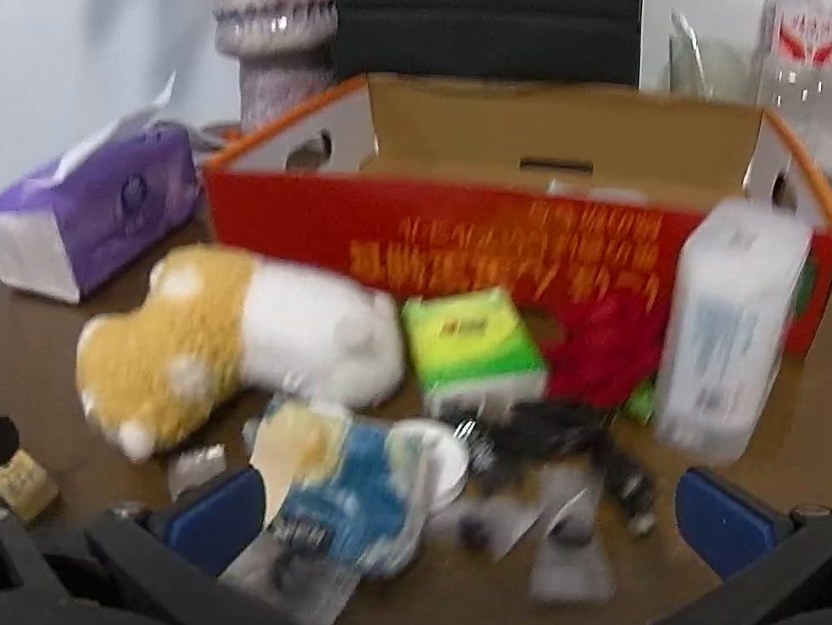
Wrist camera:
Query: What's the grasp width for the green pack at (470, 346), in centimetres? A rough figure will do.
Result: Roughly 5 centimetres.
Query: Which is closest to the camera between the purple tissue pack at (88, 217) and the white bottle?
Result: The white bottle.
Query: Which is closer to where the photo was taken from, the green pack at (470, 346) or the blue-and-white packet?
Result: The blue-and-white packet.
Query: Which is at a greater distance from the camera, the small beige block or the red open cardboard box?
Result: The red open cardboard box.
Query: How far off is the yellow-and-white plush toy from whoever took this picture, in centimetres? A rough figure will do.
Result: Roughly 24 centimetres.
